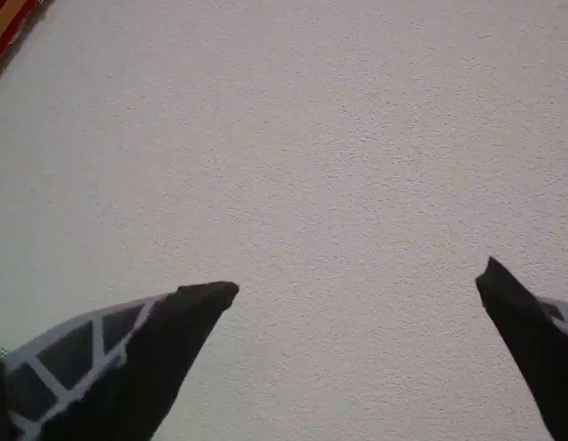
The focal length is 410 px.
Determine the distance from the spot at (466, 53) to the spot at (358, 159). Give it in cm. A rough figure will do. 15 cm
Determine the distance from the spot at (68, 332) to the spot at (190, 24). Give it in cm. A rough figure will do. 45 cm
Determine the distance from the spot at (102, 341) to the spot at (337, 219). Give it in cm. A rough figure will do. 29 cm
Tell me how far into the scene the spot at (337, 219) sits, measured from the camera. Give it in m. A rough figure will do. 0.36 m
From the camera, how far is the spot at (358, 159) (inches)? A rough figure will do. 14 in
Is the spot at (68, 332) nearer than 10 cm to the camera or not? Yes
